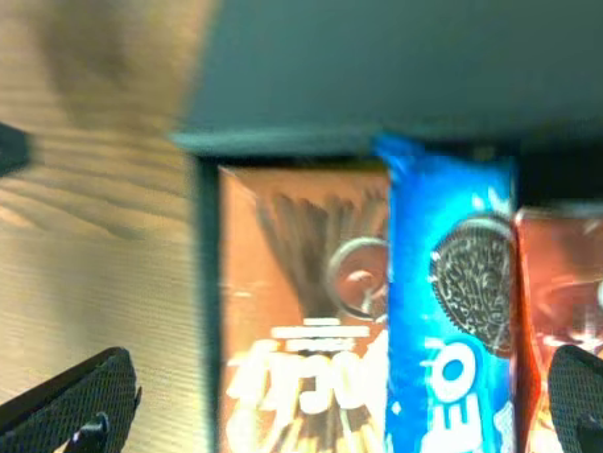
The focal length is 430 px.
<question>Quick one: the brown packet or pixel [178, 7], which is farther out from the camera?</question>
<answer>Pixel [178, 7].</answer>
